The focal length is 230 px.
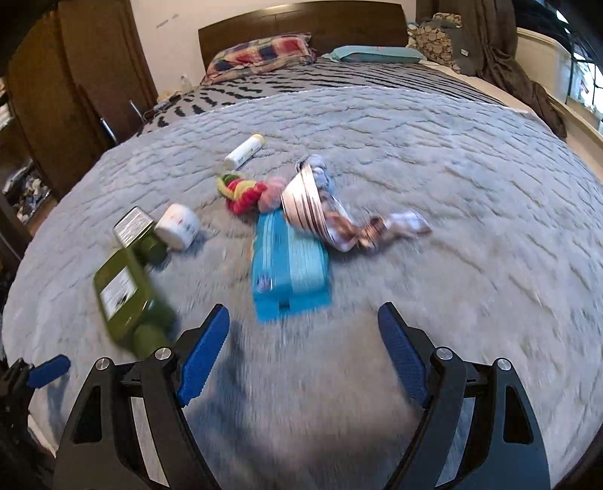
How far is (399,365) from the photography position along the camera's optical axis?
0.265 ft

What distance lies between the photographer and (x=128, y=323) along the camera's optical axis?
0.346 feet

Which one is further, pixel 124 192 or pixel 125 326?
pixel 124 192

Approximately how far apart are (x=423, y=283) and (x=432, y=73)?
1.147m

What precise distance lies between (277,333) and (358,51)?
54.65 inches

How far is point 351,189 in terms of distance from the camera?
0.186m

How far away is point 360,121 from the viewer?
11.21 inches

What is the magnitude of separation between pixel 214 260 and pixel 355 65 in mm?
1168

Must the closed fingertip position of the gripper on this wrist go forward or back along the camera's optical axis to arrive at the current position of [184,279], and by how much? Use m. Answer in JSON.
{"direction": "forward", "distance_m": 0.026}

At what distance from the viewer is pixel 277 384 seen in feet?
0.323

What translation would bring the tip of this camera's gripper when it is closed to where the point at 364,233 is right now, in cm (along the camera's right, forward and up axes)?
(3.7, 0.6, 4.5)

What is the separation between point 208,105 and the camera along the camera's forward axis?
68.5cm

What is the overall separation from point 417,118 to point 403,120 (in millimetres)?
32

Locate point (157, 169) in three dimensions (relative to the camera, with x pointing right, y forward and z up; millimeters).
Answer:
(-231, 308, 126)

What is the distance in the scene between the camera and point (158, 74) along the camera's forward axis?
1.249 m

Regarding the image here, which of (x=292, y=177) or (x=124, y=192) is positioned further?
(x=124, y=192)

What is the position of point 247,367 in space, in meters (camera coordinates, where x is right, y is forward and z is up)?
(-0.028, 0.107, -0.062)

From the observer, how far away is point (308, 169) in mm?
132

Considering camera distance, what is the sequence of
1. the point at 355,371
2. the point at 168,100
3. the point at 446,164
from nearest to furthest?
1. the point at 355,371
2. the point at 446,164
3. the point at 168,100

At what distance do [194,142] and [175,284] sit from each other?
12.08 inches

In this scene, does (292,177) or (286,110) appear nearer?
(292,177)

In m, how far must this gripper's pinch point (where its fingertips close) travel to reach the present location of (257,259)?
0.040

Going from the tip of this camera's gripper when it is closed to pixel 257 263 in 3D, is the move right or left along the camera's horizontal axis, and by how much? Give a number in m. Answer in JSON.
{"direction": "left", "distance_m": 0.026}

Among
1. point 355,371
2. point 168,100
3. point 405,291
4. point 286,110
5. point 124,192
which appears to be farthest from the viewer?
point 168,100

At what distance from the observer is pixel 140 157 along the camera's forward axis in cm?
37.4

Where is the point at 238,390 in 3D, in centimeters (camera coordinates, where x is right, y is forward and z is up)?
(-3.1, 9.8, -7.2)

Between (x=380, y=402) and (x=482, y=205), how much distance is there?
169mm
